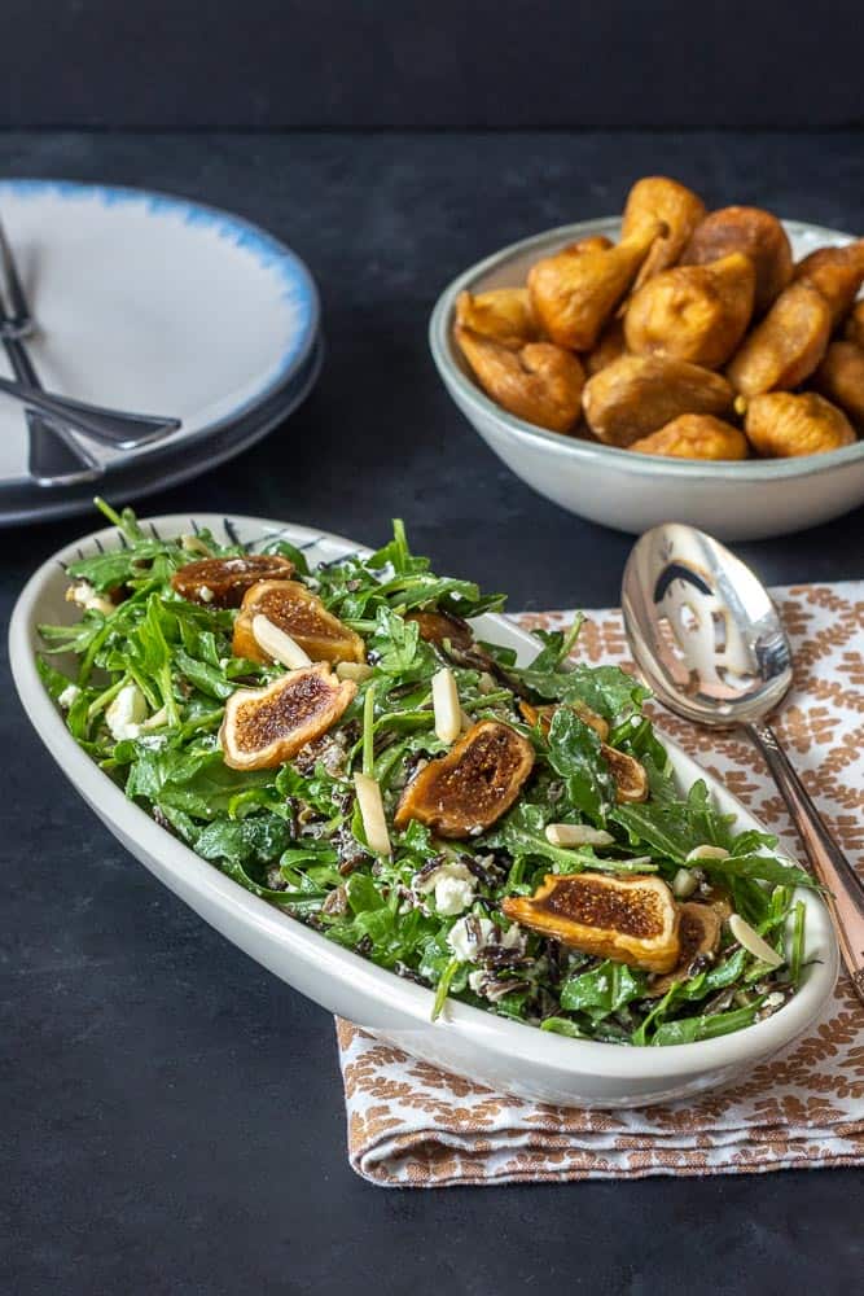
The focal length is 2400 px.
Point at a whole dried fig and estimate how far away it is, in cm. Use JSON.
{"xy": [649, 395], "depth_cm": 85.4}
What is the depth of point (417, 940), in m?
0.628
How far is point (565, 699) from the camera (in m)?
0.709
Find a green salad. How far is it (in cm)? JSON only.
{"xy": [428, 844], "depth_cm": 64.0}
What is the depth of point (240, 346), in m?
1.002
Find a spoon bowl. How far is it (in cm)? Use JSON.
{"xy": [705, 629], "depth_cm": 82.2}
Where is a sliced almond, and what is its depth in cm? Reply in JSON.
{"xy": [372, 814], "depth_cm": 64.1}
